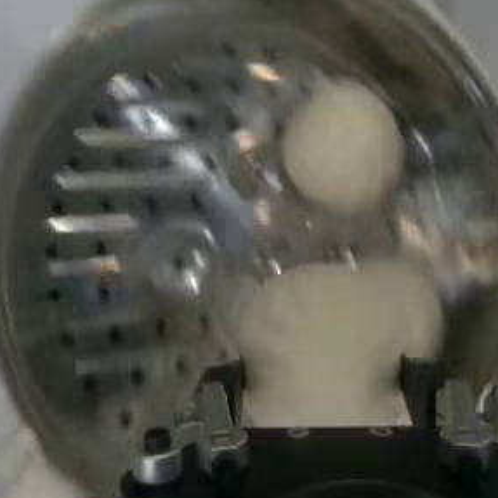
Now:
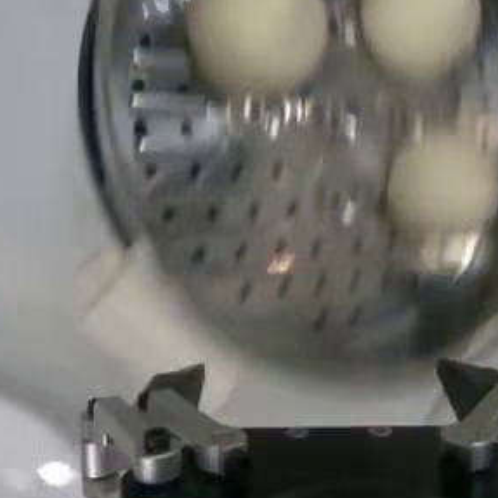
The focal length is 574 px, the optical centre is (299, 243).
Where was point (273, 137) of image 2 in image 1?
[197, 290]
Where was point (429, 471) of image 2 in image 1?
on the gripper
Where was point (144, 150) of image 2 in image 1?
[60, 319]
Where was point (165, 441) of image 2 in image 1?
on the gripper
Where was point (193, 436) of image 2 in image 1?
on the gripper
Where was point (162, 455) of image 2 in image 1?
on the gripper
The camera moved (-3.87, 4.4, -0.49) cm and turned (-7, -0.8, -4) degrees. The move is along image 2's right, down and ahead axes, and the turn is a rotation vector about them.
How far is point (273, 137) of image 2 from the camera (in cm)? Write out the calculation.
Match in image 1: (197, 290)
Lens distortion: small
Without the rotation = (197, 290) rotated by (7, 0.8, 4) degrees = (205, 213)
Parallax in y = 213 − 137 = 76 px
Pixels from centre = 213 − 243 = -30 px
Depth = (focal length × move down − pixels from centre × move ahead) ÷ parallax = (574 × 4.4 − (-30) × (-0.49)) ÷ 76 = (2525.6 − 14.7) ÷ 76 = 2510.9 ÷ 76 = 33.0 cm
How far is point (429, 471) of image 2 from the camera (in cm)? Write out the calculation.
Match in image 1: it moves with the camera, so can't triangulate
Depth by eye ≈ 14.9 cm
